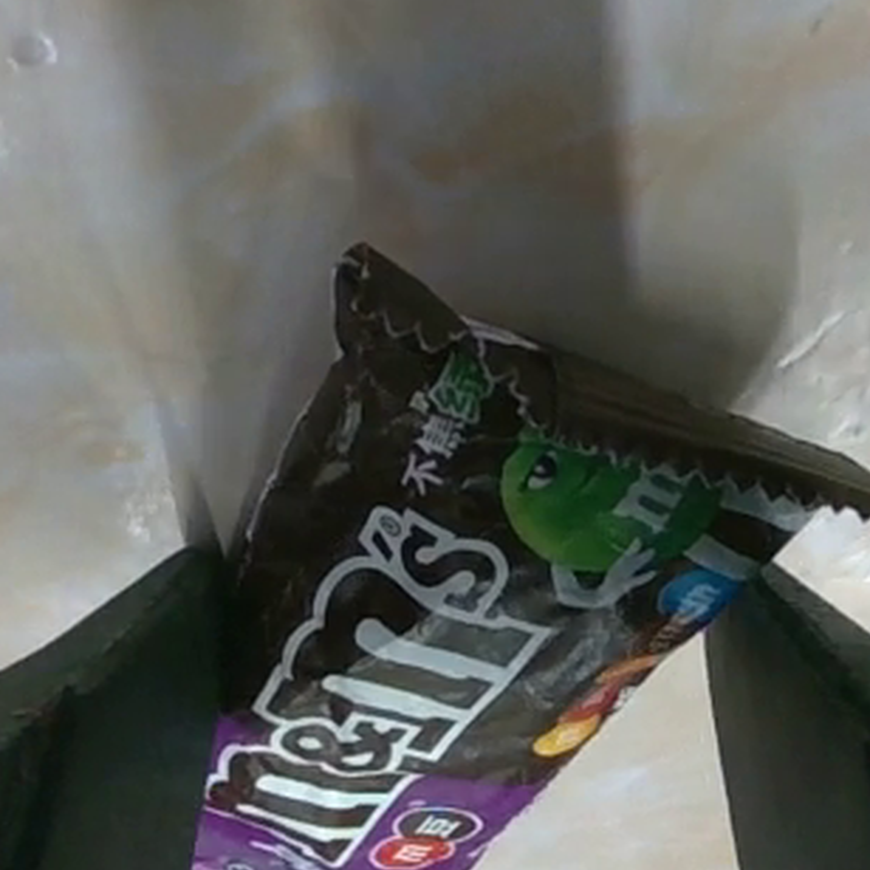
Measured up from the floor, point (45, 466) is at 0.0 centimeters.
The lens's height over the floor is 9.7 centimeters.
